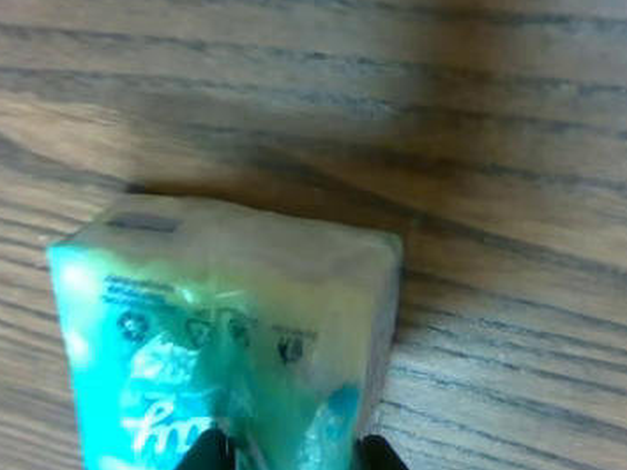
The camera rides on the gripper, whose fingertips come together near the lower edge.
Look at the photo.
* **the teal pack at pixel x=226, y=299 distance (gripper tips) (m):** 0.03
